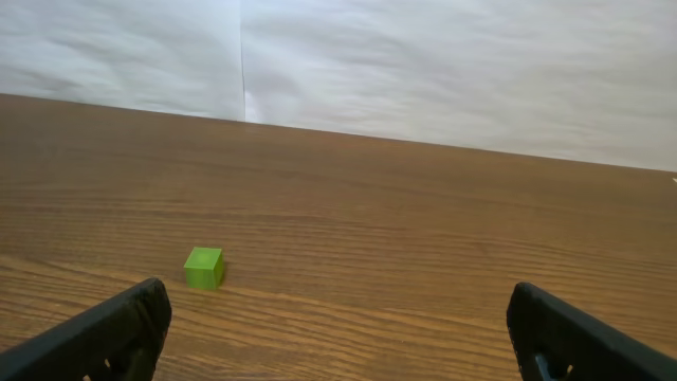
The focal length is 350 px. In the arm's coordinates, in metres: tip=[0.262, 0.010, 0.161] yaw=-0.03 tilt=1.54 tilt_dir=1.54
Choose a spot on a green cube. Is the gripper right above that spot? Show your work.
Green cube: pixel (204, 267)
Spot straight below the gripper: below the picture
Error right in the picture ≈ -0.111 m
Error up in the picture ≈ 0.160 m
Picture right, in the arm's axes = (cos(yaw), sin(yaw)) = (cos(-0.03), sin(-0.03)) = (1.000, -0.030)
Picture up, in the arm's axes = (-sin(yaw), cos(yaw)) = (0.030, 1.000)
Move = error right × picture right + error up × picture up = -0.111 × (1.000, -0.030) + 0.160 × (0.030, 1.000) = (-0.106, 0.163) m
Goal = tip + move = (0.262, 0.010) + (-0.106, 0.163) = (0.156, 0.173) m
Distance to move = √((-0.106)² + 0.163²) = 0.194 m
Lined up (within 0.02 m)? 0.194 ≥ 0.02, so no
